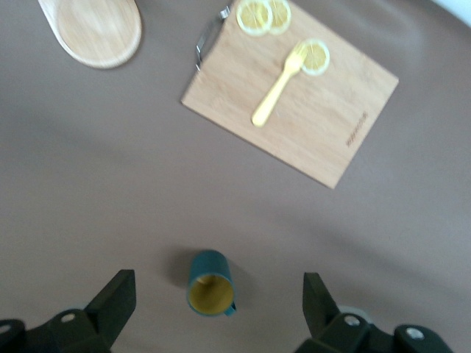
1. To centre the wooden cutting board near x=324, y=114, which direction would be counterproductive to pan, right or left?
Left
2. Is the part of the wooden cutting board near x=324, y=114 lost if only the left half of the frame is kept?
Yes
